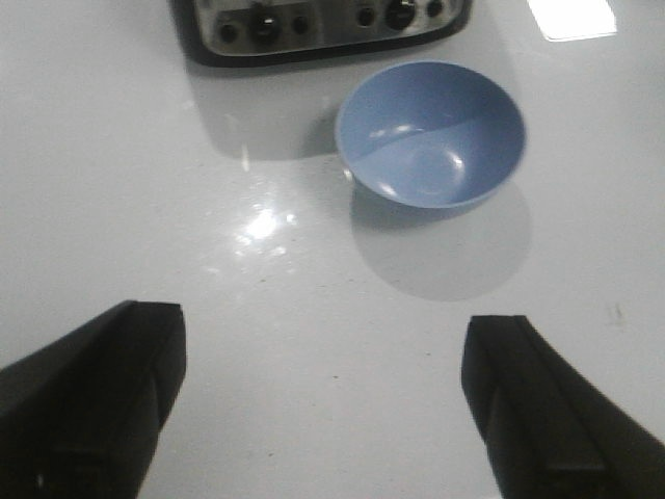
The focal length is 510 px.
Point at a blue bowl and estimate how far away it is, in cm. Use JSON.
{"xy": [430, 132], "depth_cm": 42.5}
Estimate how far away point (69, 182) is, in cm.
41.7
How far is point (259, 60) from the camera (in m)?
0.451
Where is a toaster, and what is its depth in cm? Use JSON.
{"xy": [232, 33], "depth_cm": 42.9}
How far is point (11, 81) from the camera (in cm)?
47.6
